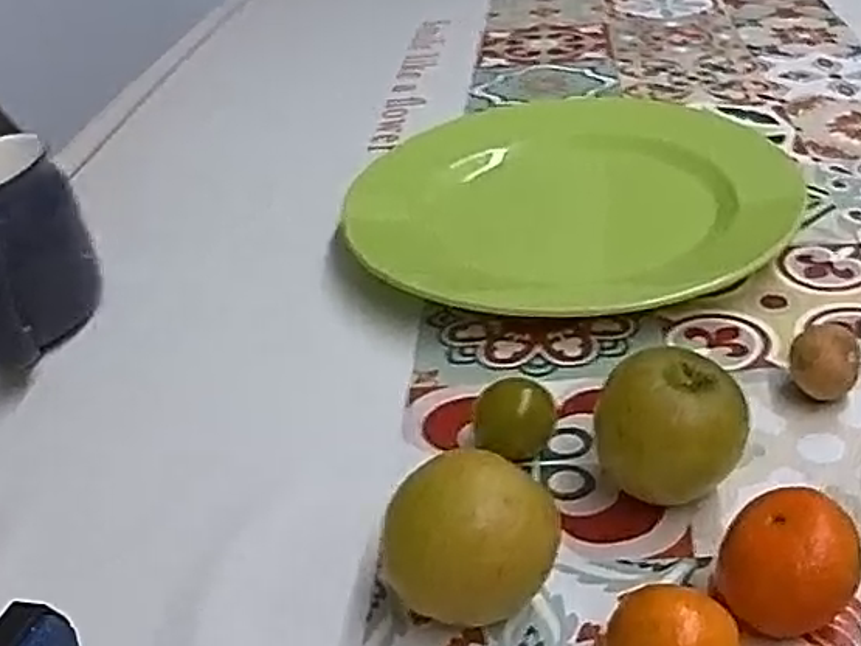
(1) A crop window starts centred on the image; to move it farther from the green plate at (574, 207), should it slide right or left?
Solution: Left
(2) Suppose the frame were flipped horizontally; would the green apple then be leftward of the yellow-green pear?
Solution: Yes
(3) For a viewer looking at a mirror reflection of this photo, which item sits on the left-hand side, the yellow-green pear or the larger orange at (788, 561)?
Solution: The larger orange
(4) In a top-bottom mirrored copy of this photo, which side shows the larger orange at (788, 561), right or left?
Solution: Right
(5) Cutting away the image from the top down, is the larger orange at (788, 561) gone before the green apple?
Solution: No
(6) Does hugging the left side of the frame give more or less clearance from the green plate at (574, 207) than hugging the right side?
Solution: More
